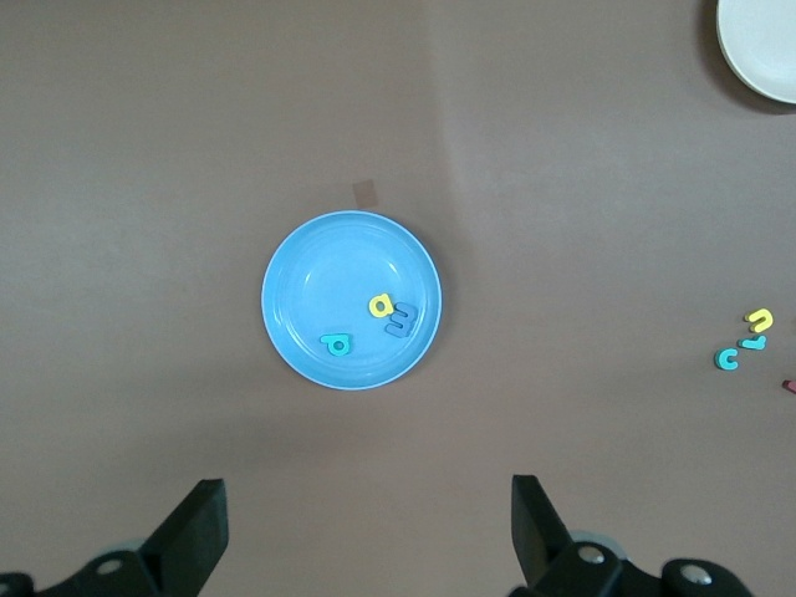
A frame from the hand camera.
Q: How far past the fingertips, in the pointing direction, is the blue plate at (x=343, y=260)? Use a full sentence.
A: In the gripper's forward direction, the gap from the tips to the blue plate measures 0.391 metres.
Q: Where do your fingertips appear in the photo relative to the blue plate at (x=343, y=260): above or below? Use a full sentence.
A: The fingertips appear below the blue plate at (x=343, y=260) in the photo.
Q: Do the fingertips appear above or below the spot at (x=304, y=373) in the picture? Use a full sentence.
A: In the picture, the fingertips are below the spot at (x=304, y=373).
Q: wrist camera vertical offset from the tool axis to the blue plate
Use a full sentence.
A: The vertical component of the blue plate's offset from the gripper axis, in the wrist image, is 0.077 metres up.
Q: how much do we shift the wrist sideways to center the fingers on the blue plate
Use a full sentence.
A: Taken left-right from the claw, the blue plate is located 0.056 metres left.
